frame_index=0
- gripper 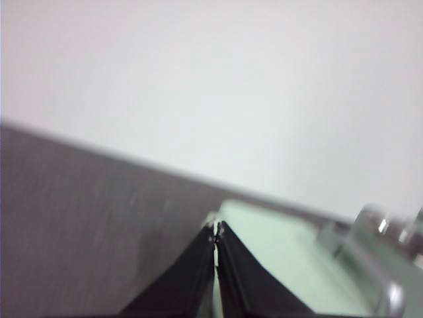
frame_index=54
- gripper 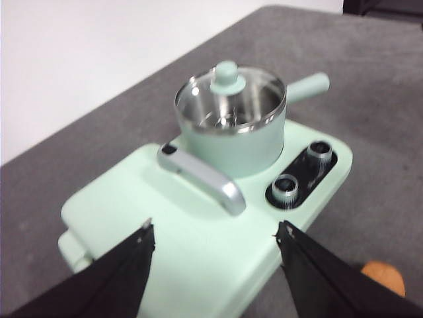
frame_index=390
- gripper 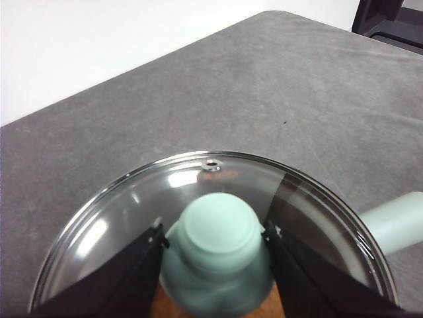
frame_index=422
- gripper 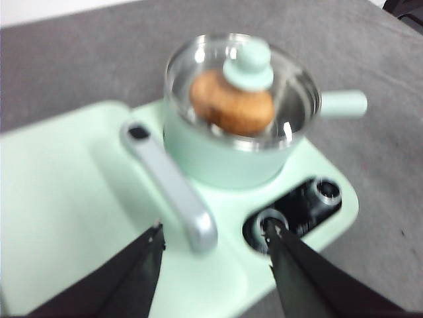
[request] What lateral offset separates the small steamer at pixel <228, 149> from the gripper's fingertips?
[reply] Right by 0.4 inches.
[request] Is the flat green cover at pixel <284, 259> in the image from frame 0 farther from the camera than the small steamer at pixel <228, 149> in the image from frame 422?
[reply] Yes.
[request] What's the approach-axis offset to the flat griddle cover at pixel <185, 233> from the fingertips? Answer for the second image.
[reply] 7.2 inches.
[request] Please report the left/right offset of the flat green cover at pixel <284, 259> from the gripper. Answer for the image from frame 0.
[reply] Right by 3.1 inches.
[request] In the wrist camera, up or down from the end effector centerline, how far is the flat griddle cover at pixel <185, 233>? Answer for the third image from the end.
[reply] Down by 4.9 inches.
